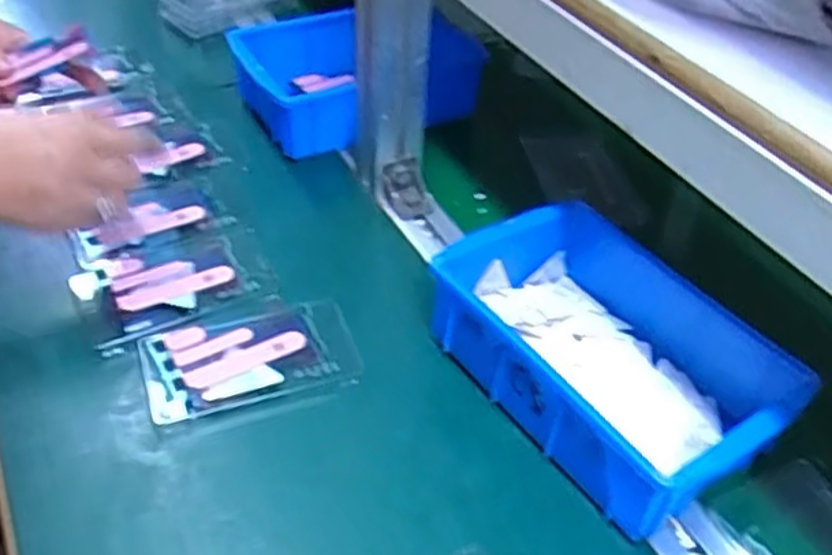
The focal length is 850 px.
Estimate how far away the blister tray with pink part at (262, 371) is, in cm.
53.7
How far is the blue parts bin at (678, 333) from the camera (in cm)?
51.7
